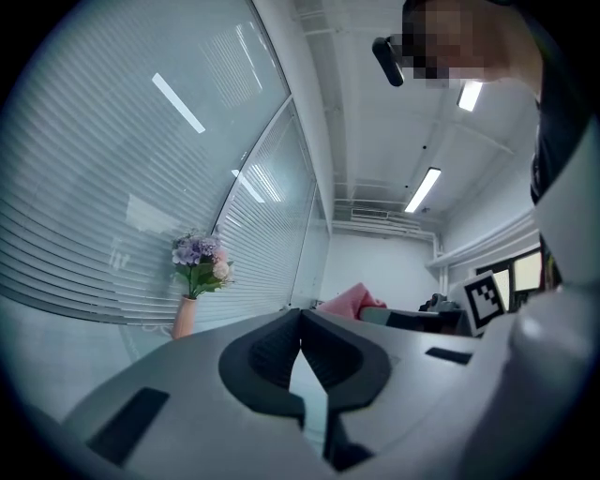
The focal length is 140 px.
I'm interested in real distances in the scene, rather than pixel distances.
| range the spot at (386, 177) to the spot at (319, 156) | 1.86 m. |
| camera depth of the spot at (299, 258) | 1.55 m. |
| closer to viewer the pink cloth at (348, 300) vs the spot at (206, 230) | The pink cloth at (348, 300). |
| 3D dist the spot at (206, 230) to the pink cloth at (348, 300) | 0.52 m. |
| the spot at (319, 156) distance to camera | 1.78 m. |
| straight-line distance the spot at (263, 139) to the spot at (371, 184) | 3.07 m. |
| distance from camera to the spot at (263, 139) | 0.67 m. |
